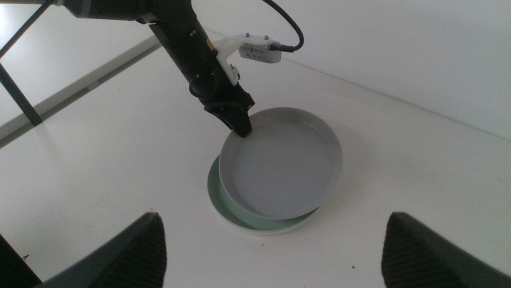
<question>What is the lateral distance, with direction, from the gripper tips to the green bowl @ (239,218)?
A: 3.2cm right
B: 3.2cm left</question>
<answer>B</answer>
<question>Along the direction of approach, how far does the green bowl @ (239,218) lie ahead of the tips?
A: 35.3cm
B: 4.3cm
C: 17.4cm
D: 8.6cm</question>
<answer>A</answer>
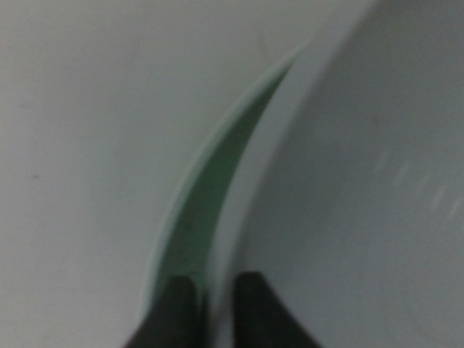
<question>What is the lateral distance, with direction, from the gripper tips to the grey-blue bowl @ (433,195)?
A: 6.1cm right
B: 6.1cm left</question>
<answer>A</answer>
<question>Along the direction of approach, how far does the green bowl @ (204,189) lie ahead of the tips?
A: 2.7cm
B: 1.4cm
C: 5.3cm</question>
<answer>C</answer>
